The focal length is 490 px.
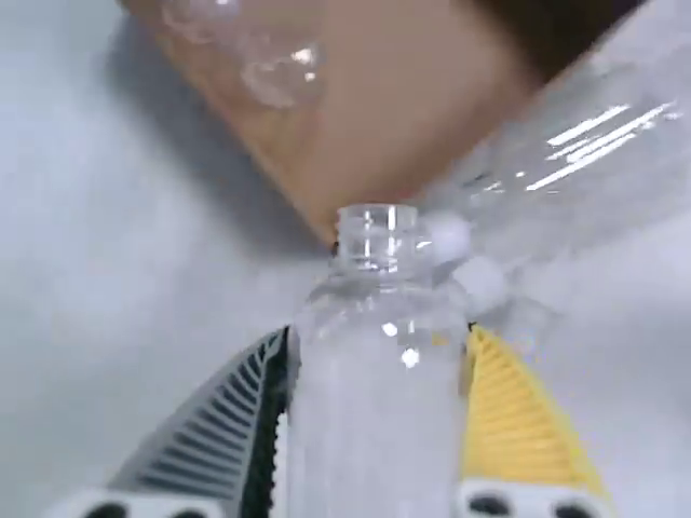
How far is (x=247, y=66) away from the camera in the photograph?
0.753 ft

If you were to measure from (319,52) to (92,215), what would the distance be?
0.13 m

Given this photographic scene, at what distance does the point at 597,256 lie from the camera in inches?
8.48

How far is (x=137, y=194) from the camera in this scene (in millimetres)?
226

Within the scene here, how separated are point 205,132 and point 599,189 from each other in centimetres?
18.0

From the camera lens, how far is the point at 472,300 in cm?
21.3

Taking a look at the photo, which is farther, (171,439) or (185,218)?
(185,218)

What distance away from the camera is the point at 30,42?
233mm

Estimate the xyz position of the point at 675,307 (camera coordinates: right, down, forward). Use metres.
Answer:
(0.143, 0.021, 0.213)

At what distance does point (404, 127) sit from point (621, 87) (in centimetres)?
9.7

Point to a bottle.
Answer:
[377, 242]

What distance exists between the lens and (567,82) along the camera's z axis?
21.8 centimetres

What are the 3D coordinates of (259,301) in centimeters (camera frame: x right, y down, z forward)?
(-4.0, 1.9, 21.9)

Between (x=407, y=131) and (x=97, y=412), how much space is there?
0.627ft

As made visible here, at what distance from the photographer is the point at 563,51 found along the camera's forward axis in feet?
0.72

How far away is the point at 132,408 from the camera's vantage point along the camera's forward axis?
22.0cm

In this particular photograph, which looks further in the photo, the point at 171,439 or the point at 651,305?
the point at 651,305
